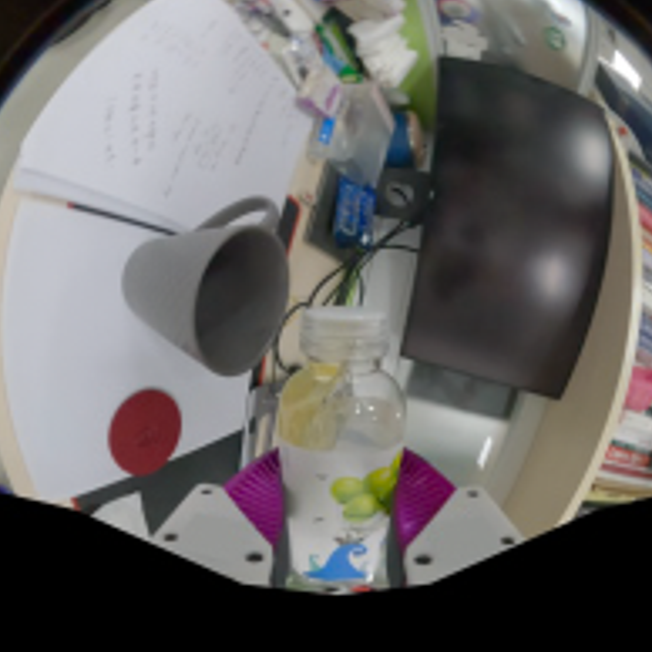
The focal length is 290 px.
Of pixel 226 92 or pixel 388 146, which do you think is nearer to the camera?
pixel 226 92

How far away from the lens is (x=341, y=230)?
1.382 ft

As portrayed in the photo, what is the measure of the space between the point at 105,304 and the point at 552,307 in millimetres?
539

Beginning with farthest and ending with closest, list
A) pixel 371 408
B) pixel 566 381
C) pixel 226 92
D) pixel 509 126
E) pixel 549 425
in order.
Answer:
pixel 549 425 → pixel 566 381 → pixel 509 126 → pixel 226 92 → pixel 371 408

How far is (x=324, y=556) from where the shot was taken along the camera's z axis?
0.365 feet

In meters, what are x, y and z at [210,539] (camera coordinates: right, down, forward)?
(-0.035, 0.062, 0.063)

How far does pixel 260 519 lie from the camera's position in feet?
0.27

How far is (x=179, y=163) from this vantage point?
176 millimetres

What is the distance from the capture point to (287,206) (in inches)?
13.31

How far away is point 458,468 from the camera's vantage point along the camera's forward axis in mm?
505

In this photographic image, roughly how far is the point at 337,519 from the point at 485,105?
53.0cm

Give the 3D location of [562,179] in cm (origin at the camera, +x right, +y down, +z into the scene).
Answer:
(35.7, -22.5, 28.6)

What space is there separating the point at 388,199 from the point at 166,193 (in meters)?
0.42

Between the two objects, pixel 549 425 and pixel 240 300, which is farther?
pixel 549 425

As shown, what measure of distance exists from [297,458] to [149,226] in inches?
7.15

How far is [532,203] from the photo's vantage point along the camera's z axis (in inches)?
12.86

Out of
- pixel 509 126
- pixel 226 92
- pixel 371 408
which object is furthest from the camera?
pixel 509 126

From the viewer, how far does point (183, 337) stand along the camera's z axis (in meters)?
0.12

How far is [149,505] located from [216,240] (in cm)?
27.4

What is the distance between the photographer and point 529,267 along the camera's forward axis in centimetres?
35.9

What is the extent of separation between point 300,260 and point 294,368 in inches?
6.66

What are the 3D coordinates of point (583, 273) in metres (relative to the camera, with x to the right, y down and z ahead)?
(0.397, -0.082, 0.313)

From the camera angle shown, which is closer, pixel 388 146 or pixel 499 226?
pixel 499 226
